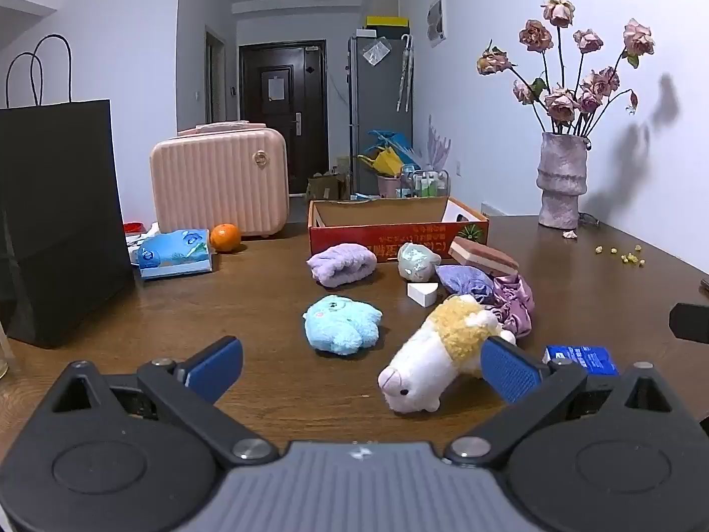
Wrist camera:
**Rejecting the object shown lower in the frame, which of the orange seen at column 227, row 236 or the plush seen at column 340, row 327 would be chosen?
a: the orange
b: the plush**
a: the orange

**In image coordinates where x increases rightward, what sign, negative or positive, does the horizontal displacement from the orange seen at column 227, row 236 to the plush have?
a: negative
b: positive**
b: positive

**Which way should the pink suitcase seen at column 210, row 179 slide to reach the farther side edge of the photo, right or left?
a: left
b: right**
b: right

**If you scanned the image starting at its left edge, which would you reach last, the orange seen at column 227, row 236 or the plush?
a: the plush
b: the orange**
a: the plush

**If the photo were rotated 90 degrees clockwise, which would be further right: the plush or the orange seen at column 227, row 236?
a: the plush
b: the orange**
b: the orange

**Leaving out the nearer of the plush and the orange seen at column 227, row 236 to the camera, is the plush the one left?
a: no
b: yes**
a: no

